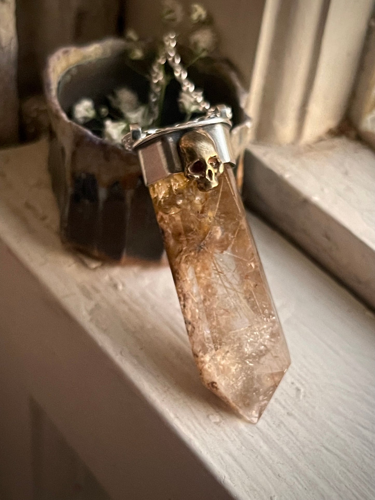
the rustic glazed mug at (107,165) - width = 0.05 meters
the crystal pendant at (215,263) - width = 0.02 meters
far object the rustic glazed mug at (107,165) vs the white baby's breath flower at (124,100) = the white baby's breath flower
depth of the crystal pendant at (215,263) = 0.16 meters
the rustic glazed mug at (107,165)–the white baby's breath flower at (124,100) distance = 0.04 meters
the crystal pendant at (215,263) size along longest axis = 0.06 meters
